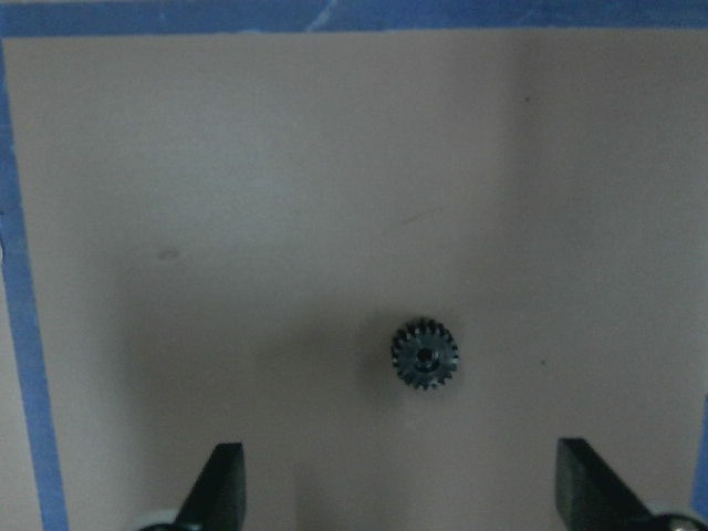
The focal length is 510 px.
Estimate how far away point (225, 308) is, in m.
0.174
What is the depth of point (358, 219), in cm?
16.7
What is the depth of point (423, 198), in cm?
16.6
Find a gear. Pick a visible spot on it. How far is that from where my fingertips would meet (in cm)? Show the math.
Where the fingertips would meet: at (396, 451), depth ≈ 16.0 cm
Gear: at (424, 349), depth ≈ 16.9 cm
Ahead = object depth - fingertip depth = 16.9 - 16.0 = 0.9 cm
Right of the fingertips ≈ 1.0 cm
Down from the fingertips ≈ -3.1 cm
Straight-line distance = sqrt(ahead^2 + right^2 + down^2) = sqrt(0.9^2 + 1.0^2 + (-3.1)^2) = 3.4 cm
